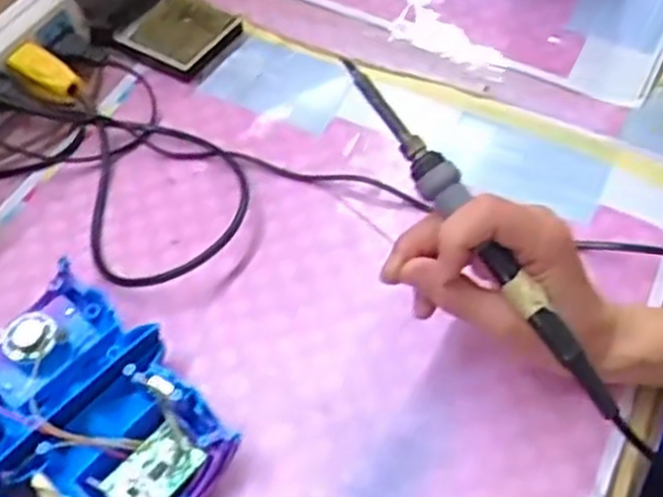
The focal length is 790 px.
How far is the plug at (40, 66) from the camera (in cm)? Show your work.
Edge pixels: (13, 50), (79, 93)
True span ≈ 5.4 cm
Apparent span = √((79 - 13)² + (93 - 50)²) = 79 px
Depth = focal length · true span / apparent span = 790 · 5.4 / 79 = 54.0 cm
